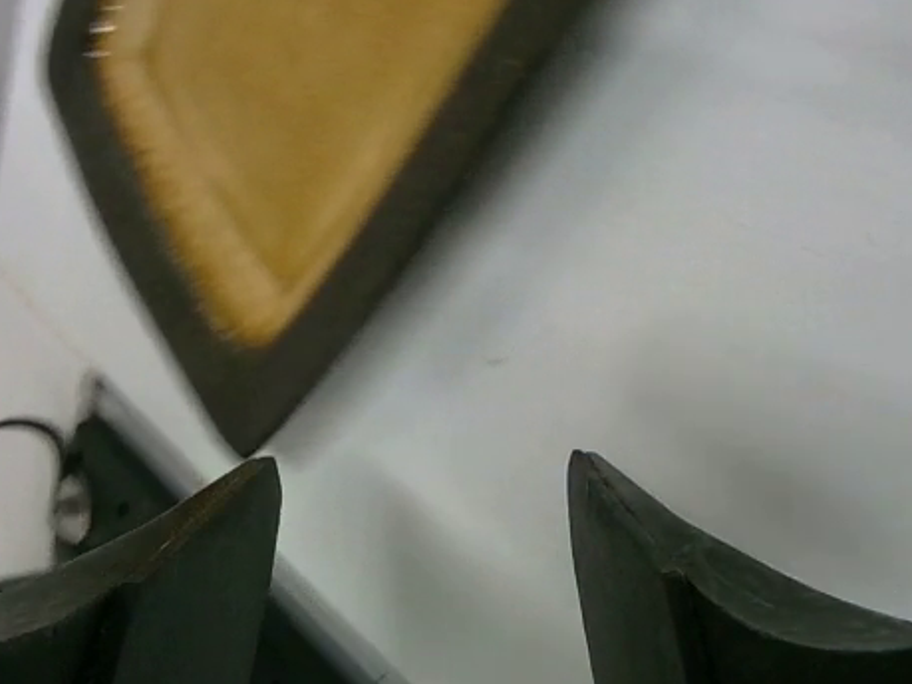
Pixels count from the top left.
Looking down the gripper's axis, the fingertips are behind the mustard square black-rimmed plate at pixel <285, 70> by 0.123 meters.
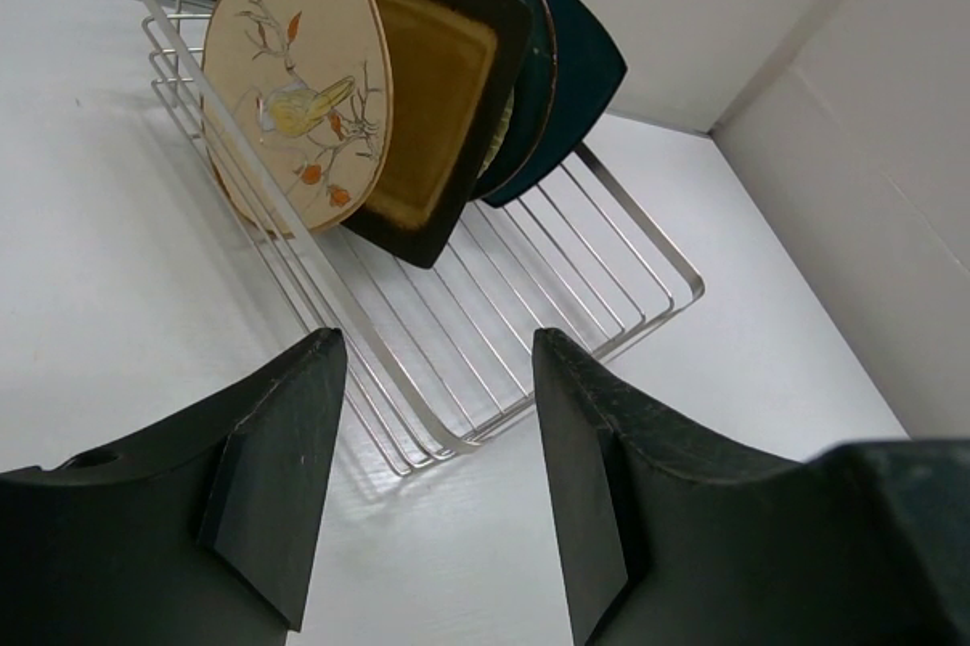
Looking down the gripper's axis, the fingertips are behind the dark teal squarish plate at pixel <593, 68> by 0.364 meters.
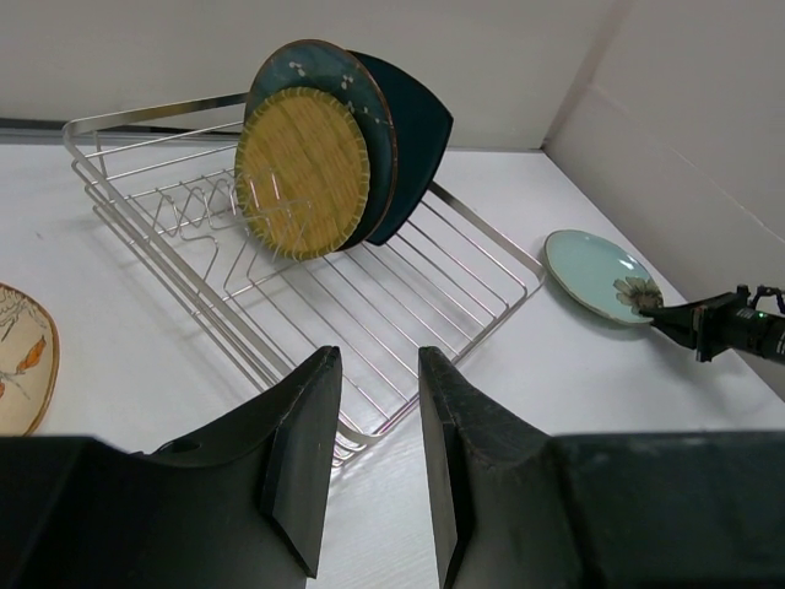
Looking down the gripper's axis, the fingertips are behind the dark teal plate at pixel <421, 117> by 0.386 meters.
